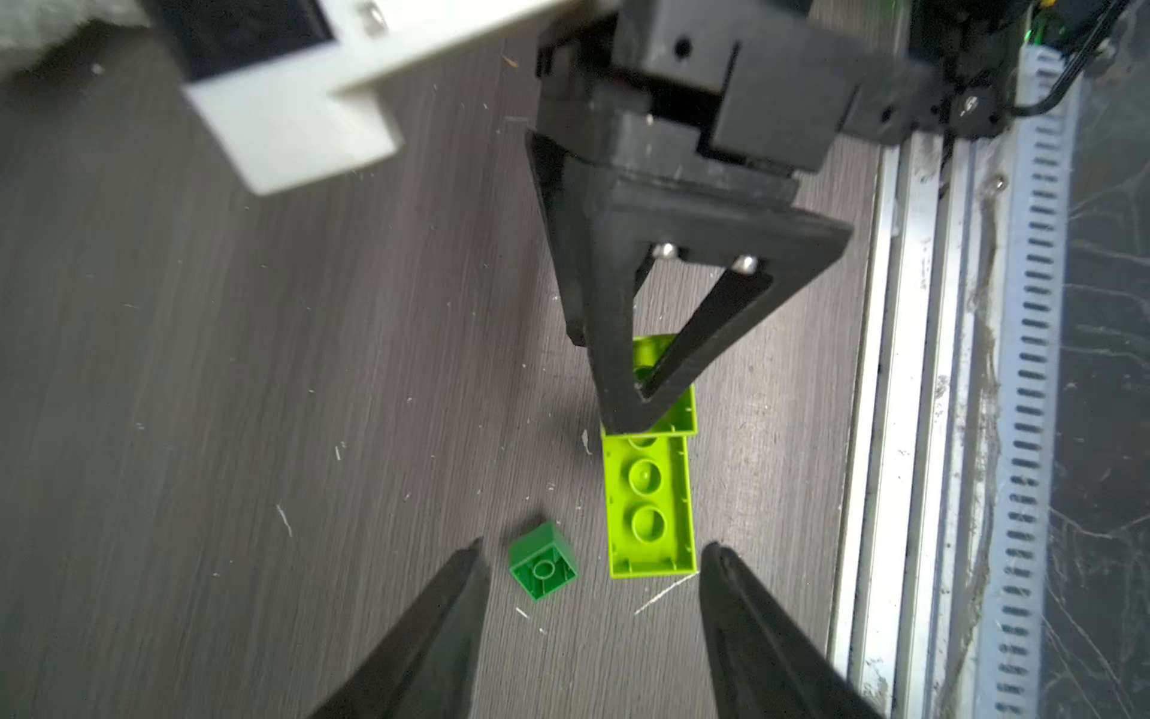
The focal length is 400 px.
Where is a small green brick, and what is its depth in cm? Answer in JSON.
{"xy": [541, 555], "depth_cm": 24.1}
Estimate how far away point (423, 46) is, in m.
0.077
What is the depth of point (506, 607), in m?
0.266
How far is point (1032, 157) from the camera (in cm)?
28.3
